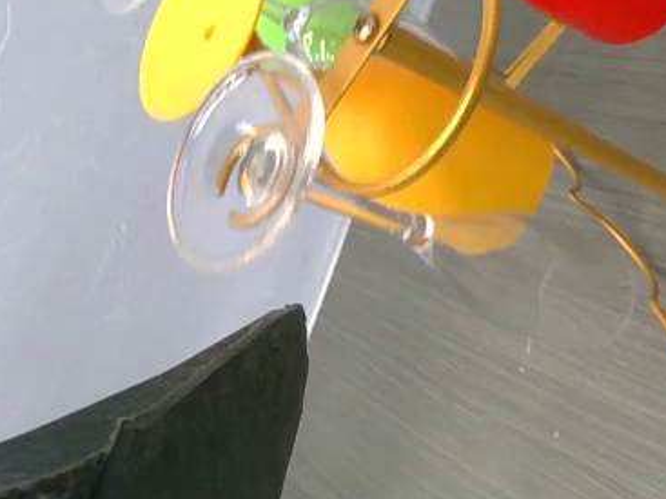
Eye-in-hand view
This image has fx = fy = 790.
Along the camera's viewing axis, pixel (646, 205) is 20.0 in out.
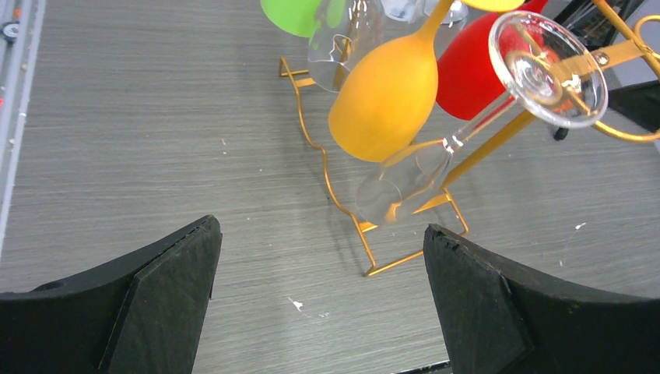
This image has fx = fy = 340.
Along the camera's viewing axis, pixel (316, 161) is 19.8 in out.
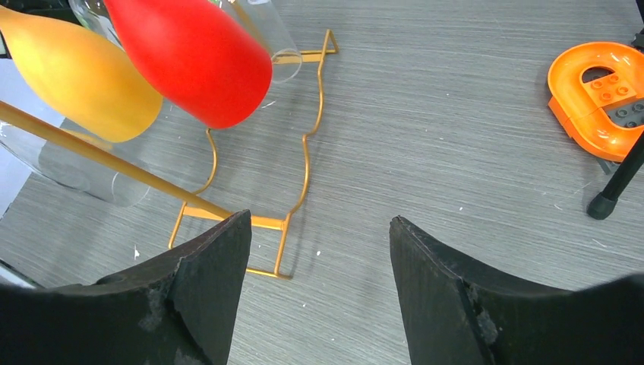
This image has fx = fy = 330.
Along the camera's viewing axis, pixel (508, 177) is 14.6 in out.
